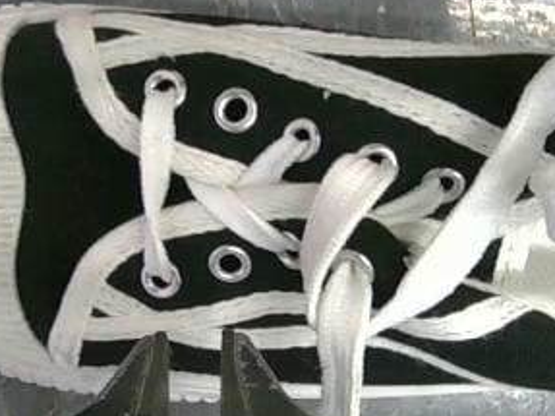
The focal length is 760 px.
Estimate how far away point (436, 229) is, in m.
0.146
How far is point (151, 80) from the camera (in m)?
0.154
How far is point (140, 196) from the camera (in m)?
0.161
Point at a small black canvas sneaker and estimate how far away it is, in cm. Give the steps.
Pixel: (68, 180)
Opposite edges: (313, 31), (330, 402)
Size in the image = √((330 − 313)² + (402 − 31)²) = 371 px
Real size ≈ 7.2 cm
Distance = focal length × real size / size in the image = 760 × 7.2 / 371 = 14.7 cm
